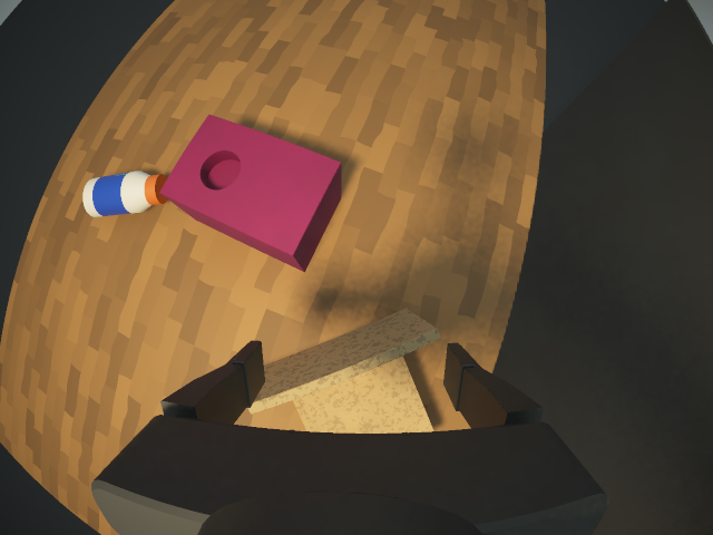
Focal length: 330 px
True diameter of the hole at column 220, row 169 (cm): 3
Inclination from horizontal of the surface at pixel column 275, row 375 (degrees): 75
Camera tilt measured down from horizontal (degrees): 80
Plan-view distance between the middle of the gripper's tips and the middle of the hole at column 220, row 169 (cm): 17
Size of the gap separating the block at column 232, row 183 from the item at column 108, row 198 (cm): 3
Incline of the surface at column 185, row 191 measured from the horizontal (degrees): 0
